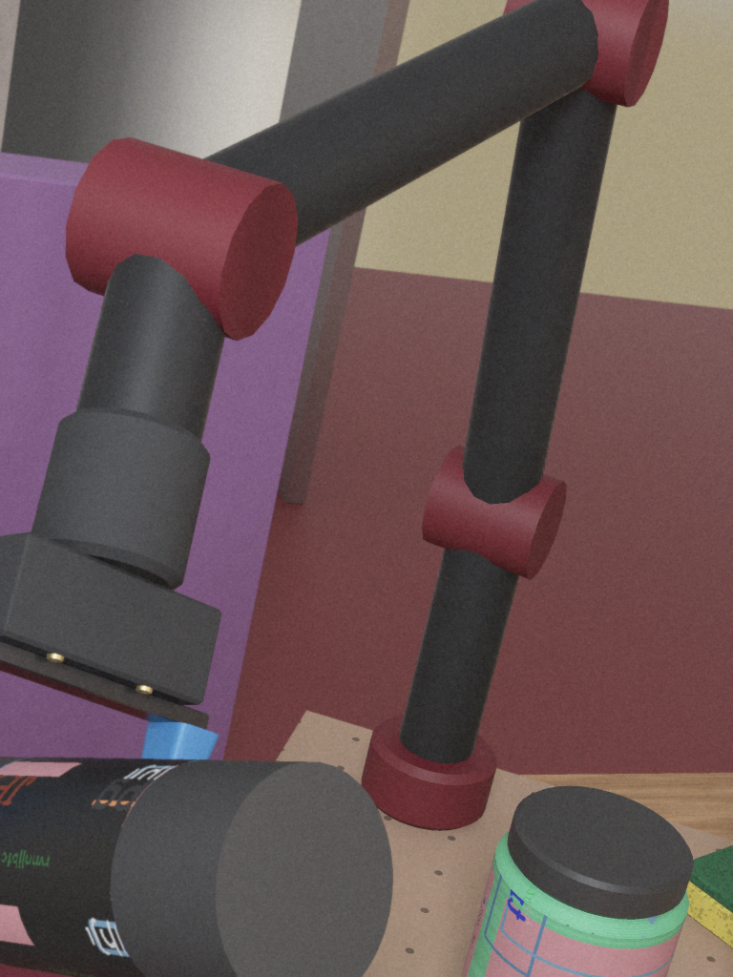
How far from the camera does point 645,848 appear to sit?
67.4cm

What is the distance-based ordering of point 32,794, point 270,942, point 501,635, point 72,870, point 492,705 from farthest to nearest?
1. point 492,705
2. point 501,635
3. point 32,794
4. point 72,870
5. point 270,942

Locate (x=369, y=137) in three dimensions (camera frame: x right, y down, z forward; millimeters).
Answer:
(1, -124, 604)

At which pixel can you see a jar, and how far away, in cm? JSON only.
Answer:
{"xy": [582, 890], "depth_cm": 64.7}

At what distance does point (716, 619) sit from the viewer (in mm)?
3468

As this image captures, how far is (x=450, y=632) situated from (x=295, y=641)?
6.995 ft

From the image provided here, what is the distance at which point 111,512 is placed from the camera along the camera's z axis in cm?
50.8

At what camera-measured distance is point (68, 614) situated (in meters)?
0.499

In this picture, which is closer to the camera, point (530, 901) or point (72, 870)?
point (72, 870)

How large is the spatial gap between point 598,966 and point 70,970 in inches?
10.35

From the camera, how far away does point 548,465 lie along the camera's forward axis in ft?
13.547

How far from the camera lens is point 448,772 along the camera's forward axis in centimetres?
89.5

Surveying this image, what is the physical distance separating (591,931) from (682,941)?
231mm

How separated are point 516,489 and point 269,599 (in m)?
2.309

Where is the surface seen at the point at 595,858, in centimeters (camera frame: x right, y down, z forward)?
(8.8, 14.2, 66.0)

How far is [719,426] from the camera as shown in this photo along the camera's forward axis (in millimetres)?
4715

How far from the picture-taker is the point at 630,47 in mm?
703

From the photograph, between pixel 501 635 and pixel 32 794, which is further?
pixel 501 635
